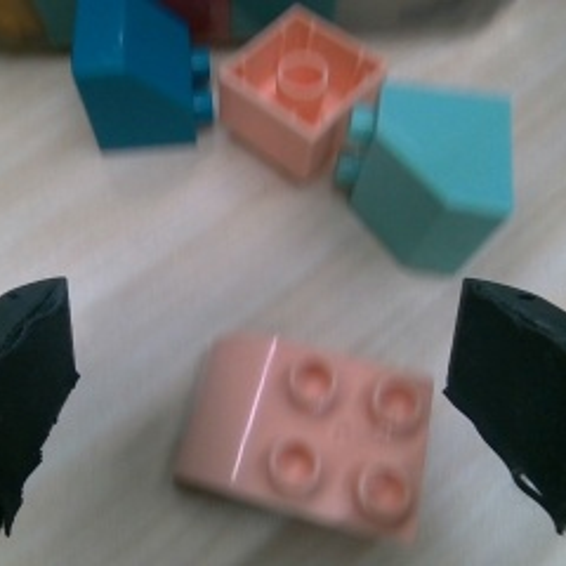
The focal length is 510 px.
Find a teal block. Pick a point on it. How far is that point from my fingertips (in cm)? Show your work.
Where the fingertips would meet: pixel (260, 317), depth ~ 11.4 cm
Teal block: pixel (430, 199), depth ~ 10.9 cm
Forward = object depth - fingertip depth = 10.9 - 11.4 = -0.5 cm
Right of the fingertips ~ 3.6 cm
Down from the fingertips ~ -2.5 cm
Distance = sqrt(forward**2 + right**2 + down**2) = sqrt((-0.5)**2 + 3.6**2 + (-2.5)**2) = 4.4 cm
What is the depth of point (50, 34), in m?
0.162
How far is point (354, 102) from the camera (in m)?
0.130
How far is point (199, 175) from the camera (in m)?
0.149
